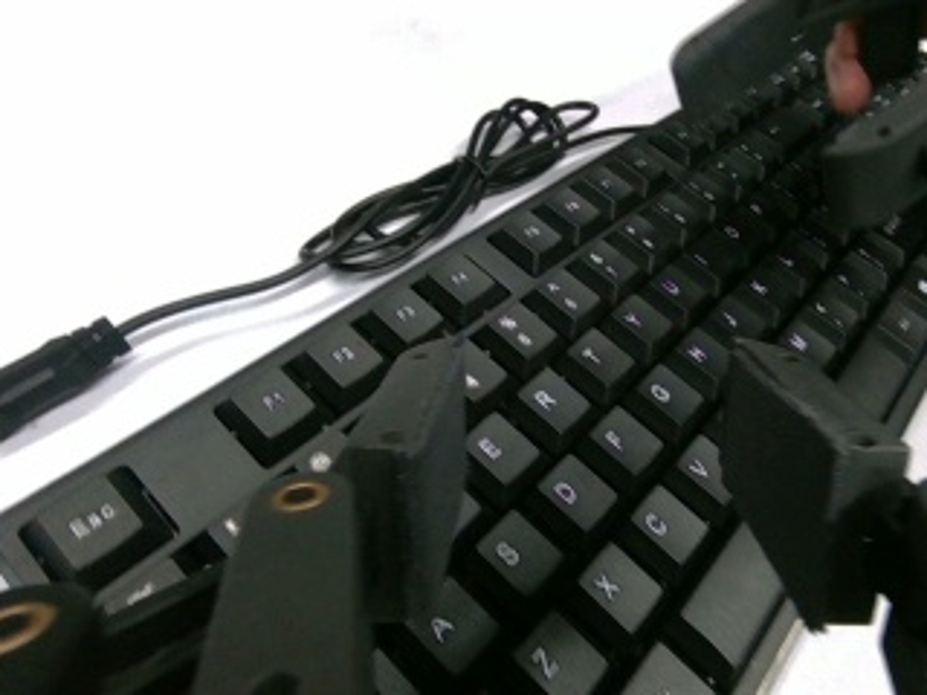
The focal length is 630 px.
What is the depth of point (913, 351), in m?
0.191
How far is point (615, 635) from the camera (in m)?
0.124
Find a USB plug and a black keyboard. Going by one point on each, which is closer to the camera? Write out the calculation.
USB plug: at (1, 398), depth ≈ 13.8 cm
Black keyboard: at (679, 253), depth ≈ 20.1 cm
Compare the depths: 13.8 < 20.1
Closer: USB plug
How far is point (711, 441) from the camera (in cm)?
15.7
